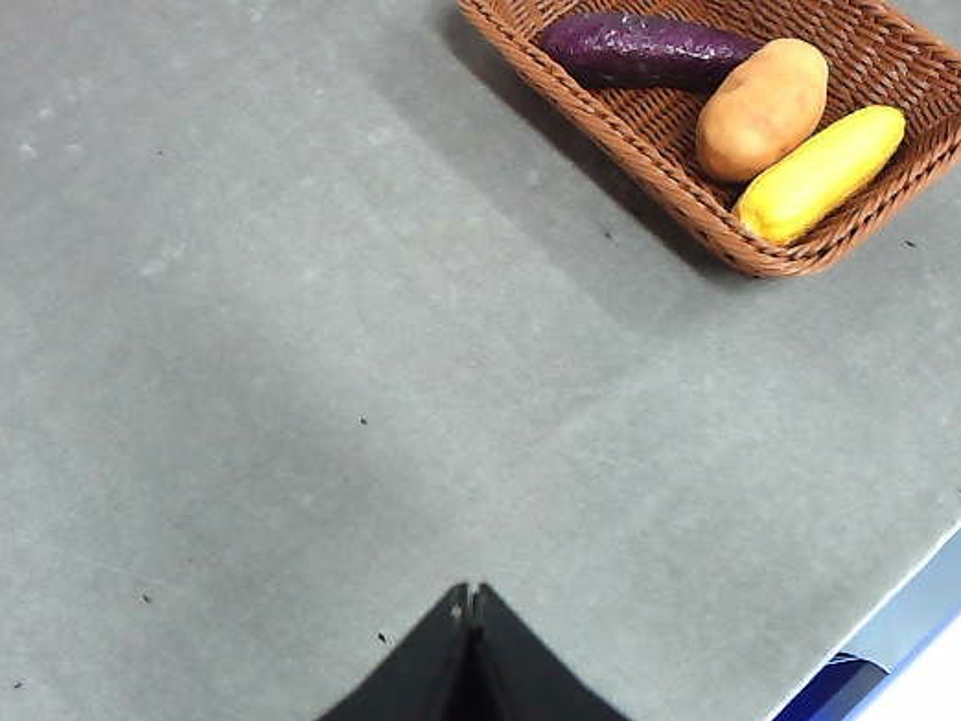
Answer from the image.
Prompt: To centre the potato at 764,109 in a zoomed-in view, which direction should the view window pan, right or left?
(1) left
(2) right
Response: 2

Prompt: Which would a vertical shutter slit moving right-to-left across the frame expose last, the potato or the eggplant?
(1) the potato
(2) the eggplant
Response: 2

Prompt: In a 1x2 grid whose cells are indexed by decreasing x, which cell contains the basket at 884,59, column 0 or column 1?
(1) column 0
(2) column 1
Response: 1

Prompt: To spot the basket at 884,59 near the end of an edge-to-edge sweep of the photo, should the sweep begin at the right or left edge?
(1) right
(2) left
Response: 2

